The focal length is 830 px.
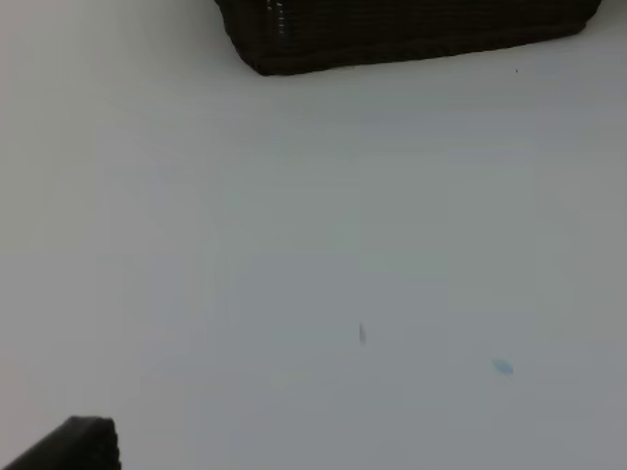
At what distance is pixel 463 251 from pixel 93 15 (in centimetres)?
34.4

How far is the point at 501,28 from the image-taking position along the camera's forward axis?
23.40 inches

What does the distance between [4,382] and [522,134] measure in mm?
353

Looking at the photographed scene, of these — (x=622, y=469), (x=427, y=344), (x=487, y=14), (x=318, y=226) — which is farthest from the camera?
(x=487, y=14)

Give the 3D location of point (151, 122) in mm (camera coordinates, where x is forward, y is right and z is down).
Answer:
(569, -109, -76)

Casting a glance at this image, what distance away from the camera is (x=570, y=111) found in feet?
1.887

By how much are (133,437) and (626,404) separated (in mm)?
252

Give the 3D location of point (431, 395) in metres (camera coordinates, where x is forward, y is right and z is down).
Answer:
(0.434, 0.062, 0.084)

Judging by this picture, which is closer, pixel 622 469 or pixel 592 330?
pixel 622 469

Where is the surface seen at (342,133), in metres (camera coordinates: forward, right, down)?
(0.562, 0.019, -0.069)

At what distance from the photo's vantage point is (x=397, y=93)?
1.926 feet

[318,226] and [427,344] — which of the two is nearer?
[427,344]

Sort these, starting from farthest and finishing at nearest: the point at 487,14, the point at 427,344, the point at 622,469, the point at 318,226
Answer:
the point at 487,14 → the point at 318,226 → the point at 427,344 → the point at 622,469

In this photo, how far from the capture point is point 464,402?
16.99 inches

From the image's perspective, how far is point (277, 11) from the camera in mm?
538

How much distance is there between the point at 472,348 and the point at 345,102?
0.697 feet

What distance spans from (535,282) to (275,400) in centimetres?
16.6

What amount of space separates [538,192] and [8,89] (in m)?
0.365

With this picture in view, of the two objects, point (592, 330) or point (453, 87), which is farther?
point (453, 87)

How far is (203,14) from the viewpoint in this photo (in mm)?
646

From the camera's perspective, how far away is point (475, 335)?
0.458 m

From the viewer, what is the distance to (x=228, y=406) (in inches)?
17.00

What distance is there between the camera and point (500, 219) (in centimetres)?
51.1
